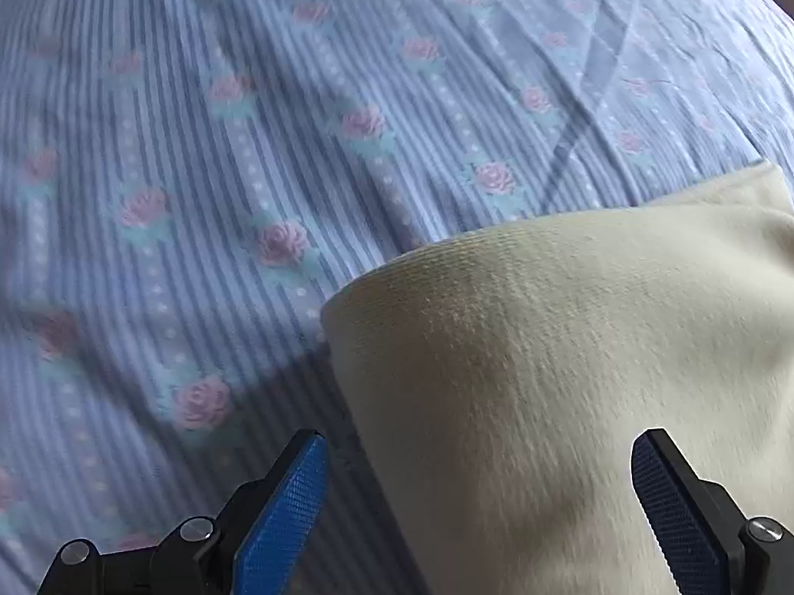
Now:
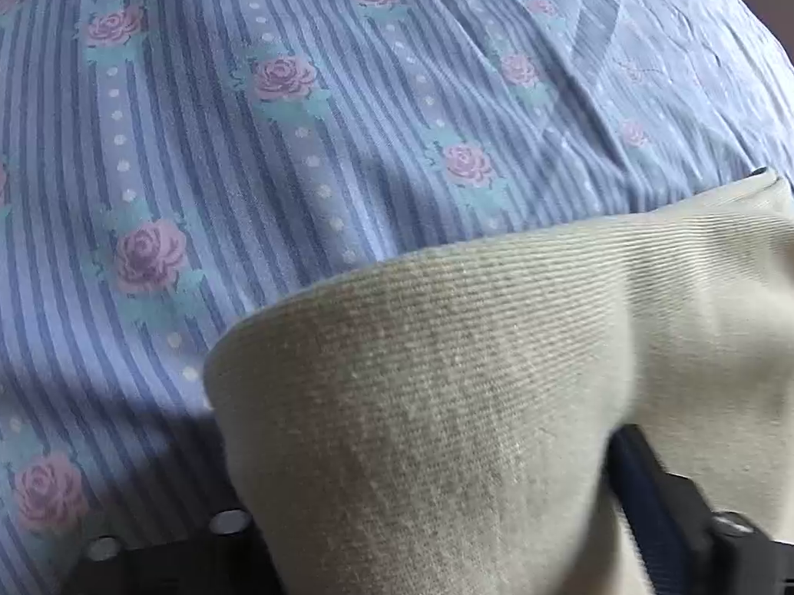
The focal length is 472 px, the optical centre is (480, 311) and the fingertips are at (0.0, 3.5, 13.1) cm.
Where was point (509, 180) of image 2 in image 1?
[526, 187]
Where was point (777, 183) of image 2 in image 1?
[769, 172]
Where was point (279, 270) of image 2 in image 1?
[370, 251]
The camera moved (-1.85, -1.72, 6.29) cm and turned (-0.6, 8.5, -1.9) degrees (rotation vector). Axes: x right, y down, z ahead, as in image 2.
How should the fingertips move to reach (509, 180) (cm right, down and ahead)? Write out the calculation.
Match in image 1: (526, 187)
Lens distortion: small
Corrected for the turn = (526, 187) rotated by (0.6, -8.5, 1.9) degrees = (460, 183)
Disparity in x = 460 - 509 = -49 px
Pixels from centre = 460 - 480 = -20 px
Depth = (focal length · move right - pixels from centre · move ahead) / disparity = (472 · (-1.85) - (-20) · 6.29) / (-49) = (-873.2 - (-125.8)) / (-49) = -747.4 / (-49) = 15.3 cm
Right of the camera ≈ 1.0 cm
Down from the camera ≈ -4.4 cm
Offset = (right, down, depth) - fingertips = (1.0, -4.4, 15.3) - (0.0, 3.5, 13.1) = (1.0, -7.9, 2.2) cm
Between the fingers? no
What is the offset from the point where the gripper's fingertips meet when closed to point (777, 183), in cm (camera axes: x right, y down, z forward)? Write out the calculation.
Match in image 1: (769, 172)
Lens distortion: large, but it mostly cancels out here
Corrected for the turn = (769, 172) rotated by (0.6, -8.5, 1.9) degrees = (685, 185)
Disparity in x = 685 - 777 = -92 px
Pixels from centre = 685 - 480 = 205 px
Depth = (focal length · move right - pixels from centre · move ahead) / disparity = (472 · (-1.85) - 205 · 6.29) / (-92) = (-873.2 - 1289.45) / (-92) = -2162.65 / (-92) = 23.5 cm
Right of the camera ≈ 17.8 cm
Down from the camera ≈ -7.7 cm
Offset = (right, down, depth) - fingertips = (17.8, -7.7, 23.5) - (0.0, 3.5, 13.1) = (17.8, -11.2, 10.4) cm
Between the fingers? no
